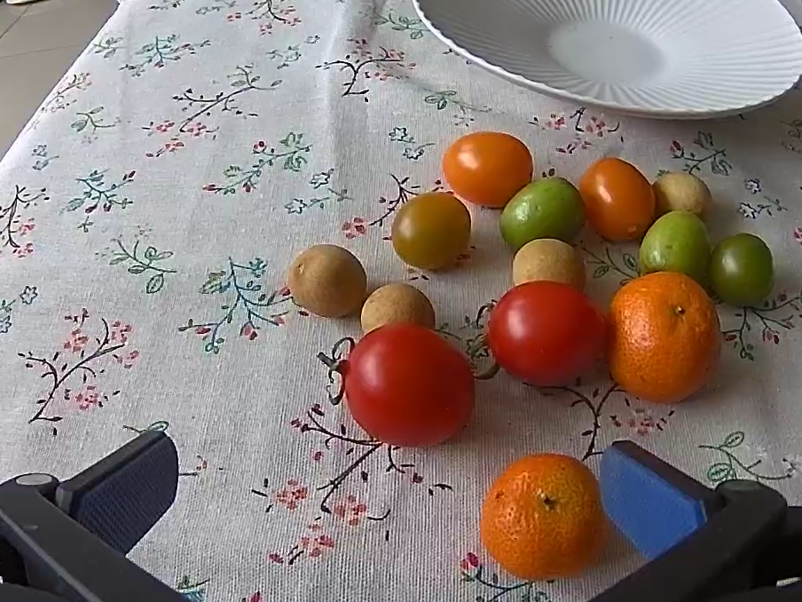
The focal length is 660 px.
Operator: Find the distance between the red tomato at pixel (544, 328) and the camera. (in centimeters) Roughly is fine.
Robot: 20 cm
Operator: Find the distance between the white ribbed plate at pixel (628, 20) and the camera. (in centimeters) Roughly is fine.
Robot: 35 cm
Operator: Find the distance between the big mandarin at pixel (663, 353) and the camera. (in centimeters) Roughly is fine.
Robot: 19 cm
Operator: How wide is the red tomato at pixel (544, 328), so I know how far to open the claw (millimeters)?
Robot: 38 mm
